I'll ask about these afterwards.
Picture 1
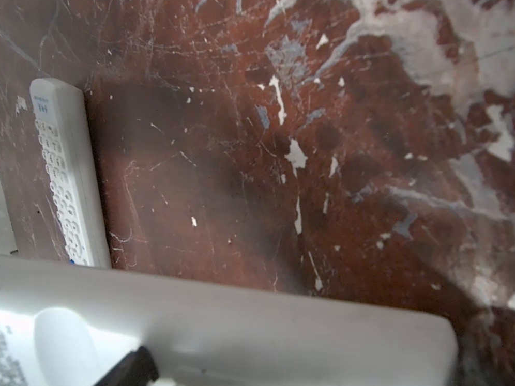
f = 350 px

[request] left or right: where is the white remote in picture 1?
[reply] left
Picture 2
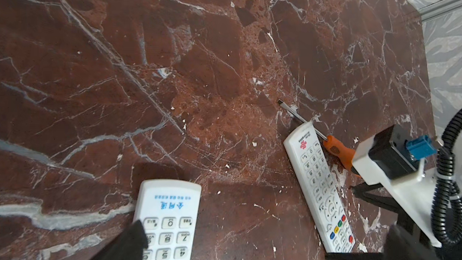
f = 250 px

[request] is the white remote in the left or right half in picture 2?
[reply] right
